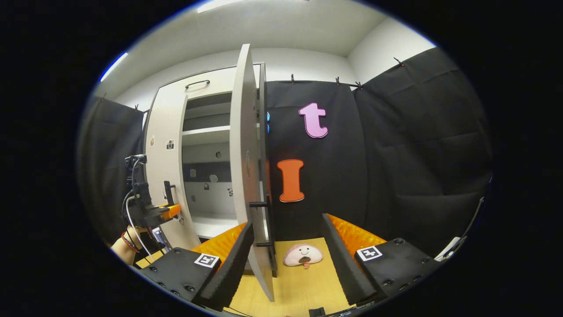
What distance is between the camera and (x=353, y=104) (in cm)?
74.6

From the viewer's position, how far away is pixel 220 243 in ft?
0.291

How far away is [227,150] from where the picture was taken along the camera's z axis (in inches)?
24.12

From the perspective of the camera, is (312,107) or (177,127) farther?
(312,107)

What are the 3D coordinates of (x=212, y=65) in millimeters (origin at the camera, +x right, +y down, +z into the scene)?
(-675, -1054, 922)

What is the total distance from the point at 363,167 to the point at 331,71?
3.478 feet

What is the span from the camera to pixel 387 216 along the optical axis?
24.62 inches

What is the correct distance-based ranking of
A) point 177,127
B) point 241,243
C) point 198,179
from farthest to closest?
point 198,179, point 177,127, point 241,243

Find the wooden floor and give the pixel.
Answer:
(303, 286)

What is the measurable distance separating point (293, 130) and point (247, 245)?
0.684 m

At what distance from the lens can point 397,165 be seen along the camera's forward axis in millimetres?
562

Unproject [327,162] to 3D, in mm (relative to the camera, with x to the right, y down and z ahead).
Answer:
(240, 2, 730)

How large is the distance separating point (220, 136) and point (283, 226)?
611 mm

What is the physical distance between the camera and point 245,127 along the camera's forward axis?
7.30 inches

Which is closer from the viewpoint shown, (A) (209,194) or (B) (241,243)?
(B) (241,243)

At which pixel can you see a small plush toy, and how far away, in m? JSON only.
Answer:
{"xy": [302, 255], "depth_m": 0.481}

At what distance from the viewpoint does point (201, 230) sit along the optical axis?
0.416 m

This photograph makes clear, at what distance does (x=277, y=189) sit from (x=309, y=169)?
0.202 metres

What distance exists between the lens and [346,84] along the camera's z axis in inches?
29.85
